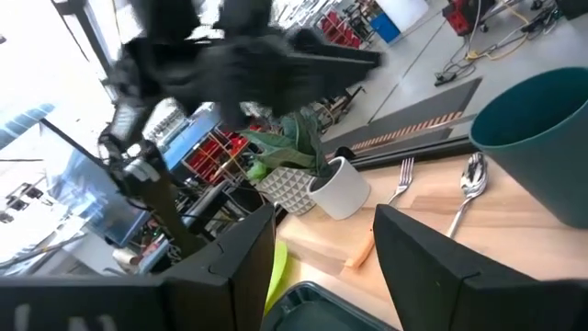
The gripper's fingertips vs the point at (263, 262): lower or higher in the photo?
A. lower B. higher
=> B
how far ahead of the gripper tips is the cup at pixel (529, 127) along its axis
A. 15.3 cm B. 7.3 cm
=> A
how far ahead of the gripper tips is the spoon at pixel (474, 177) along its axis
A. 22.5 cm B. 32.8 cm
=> A
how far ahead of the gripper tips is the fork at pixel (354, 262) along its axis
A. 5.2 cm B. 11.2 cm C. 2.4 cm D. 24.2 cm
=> D
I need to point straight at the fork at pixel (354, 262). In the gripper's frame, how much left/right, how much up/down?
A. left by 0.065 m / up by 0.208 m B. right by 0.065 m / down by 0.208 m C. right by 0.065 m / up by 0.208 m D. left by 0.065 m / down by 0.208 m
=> B
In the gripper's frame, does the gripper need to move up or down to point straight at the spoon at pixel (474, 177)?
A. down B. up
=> A
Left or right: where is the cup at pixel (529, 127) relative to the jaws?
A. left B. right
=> B
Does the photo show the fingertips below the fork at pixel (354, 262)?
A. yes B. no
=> B
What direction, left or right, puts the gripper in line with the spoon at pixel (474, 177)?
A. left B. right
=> B
